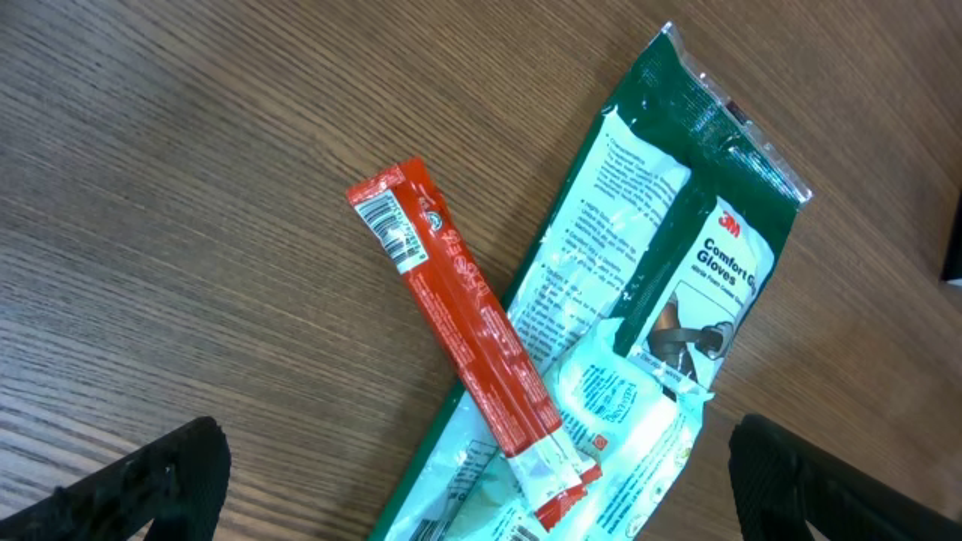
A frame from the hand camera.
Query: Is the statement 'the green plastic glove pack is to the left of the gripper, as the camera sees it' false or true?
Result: false
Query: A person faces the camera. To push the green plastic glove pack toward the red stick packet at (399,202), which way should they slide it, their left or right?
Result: right
